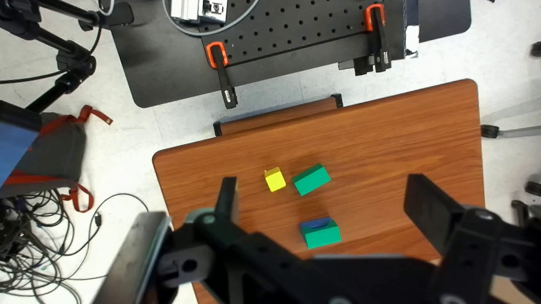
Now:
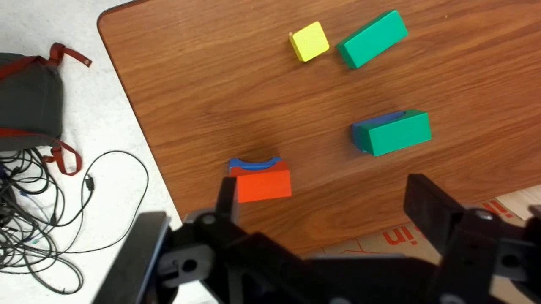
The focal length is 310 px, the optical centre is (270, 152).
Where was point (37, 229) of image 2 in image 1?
[46, 257]
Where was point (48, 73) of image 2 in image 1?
[76, 129]
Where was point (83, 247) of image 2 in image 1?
[84, 275]
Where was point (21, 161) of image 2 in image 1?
[41, 198]
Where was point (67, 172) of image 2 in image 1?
[80, 209]
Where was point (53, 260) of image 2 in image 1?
[56, 285]
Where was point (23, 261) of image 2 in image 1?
[29, 285]
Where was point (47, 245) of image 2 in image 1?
[53, 271]
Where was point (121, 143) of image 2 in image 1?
[130, 187]
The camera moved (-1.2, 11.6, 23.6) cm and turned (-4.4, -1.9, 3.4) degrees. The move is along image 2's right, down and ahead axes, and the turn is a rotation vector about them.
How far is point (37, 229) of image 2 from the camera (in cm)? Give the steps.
Match in image 1: (46, 257)
Lens distortion: small
Without the rotation = (46, 257) rotated by (4.4, 1.9, -3.4) degrees = (72, 241)
Parallax in x = 72 - 37 = 35 px
Pixels from centre = 72 - 270 = -198 px
Depth = (focal length * move right - pixels from centre * move ahead) / parallax = (310 * (-1.2) - (-198) * 23.6) / 35 = (-372 - (-4672.8)) / 35 = 4300.8 / 35 = 122.9 cm
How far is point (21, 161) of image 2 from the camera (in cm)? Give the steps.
Match in image 1: (41, 198)
Lens distortion: small
Without the rotation = (41, 198) rotated by (4.4, 1.9, -3.4) degrees = (61, 186)
Parallax in x = 61 - 21 = 40 px
Pixels from centre = 61 - 270 = -209 px
Depth = (focal length * move right - pixels from centre * move ahead) / parallax = (310 * (-1.2) - (-209) * 23.6) / 40 = (-372 - (-4932.4)) / 40 = 4560.4 / 40 = 114.0 cm
